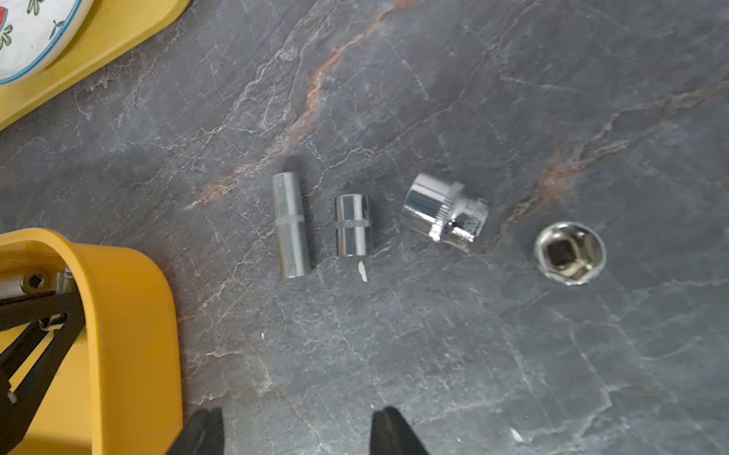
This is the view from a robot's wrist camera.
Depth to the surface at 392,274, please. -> 18.3 cm.
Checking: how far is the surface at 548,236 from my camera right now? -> 14.5 cm.
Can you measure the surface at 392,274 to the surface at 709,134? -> 11.8 cm.
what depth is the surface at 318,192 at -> 19.4 cm.
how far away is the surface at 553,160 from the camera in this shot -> 16.8 cm.
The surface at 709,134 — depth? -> 15.6 cm.
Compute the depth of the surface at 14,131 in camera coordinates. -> 26.7 cm.
